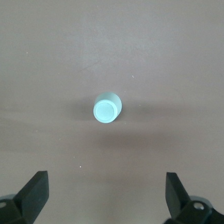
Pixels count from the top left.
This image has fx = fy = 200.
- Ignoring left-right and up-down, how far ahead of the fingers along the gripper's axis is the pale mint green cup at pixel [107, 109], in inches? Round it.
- About 12 in, forward only.
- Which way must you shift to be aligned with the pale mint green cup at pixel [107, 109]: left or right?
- Left!
